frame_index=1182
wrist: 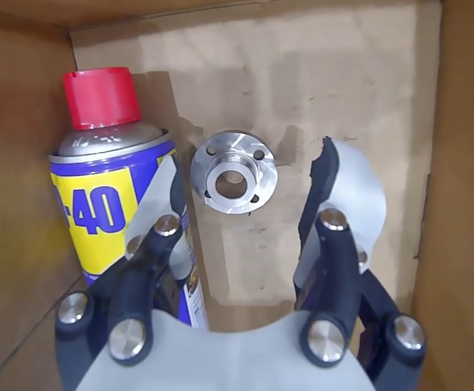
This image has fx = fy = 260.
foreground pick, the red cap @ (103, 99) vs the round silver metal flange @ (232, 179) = red cap
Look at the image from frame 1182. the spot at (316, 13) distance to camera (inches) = 5.1
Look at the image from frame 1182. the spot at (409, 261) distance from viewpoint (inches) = 7.5
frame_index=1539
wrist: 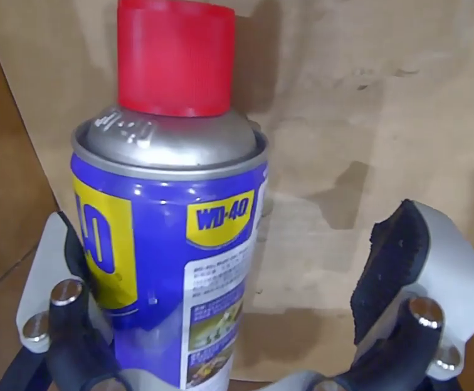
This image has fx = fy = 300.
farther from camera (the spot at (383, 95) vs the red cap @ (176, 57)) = spot at (383, 95)
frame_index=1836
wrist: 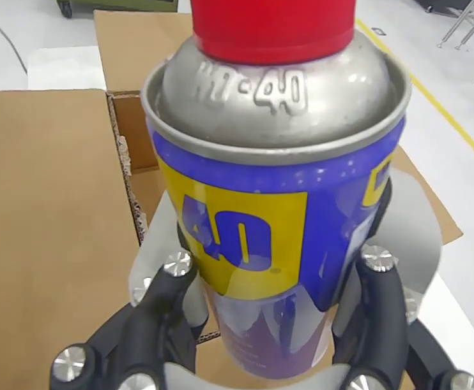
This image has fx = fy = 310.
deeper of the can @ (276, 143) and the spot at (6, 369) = spot at (6, 369)
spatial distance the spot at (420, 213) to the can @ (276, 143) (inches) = 2.3
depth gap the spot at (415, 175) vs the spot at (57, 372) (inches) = 11.8
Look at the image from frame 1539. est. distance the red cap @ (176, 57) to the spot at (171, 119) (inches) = 0.6
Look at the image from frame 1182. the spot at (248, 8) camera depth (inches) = 5.2
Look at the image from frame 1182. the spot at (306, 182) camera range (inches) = 6.8
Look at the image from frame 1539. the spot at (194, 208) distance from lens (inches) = 2.9
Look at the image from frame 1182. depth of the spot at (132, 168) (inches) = 4.7
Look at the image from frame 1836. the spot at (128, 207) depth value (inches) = 11.8
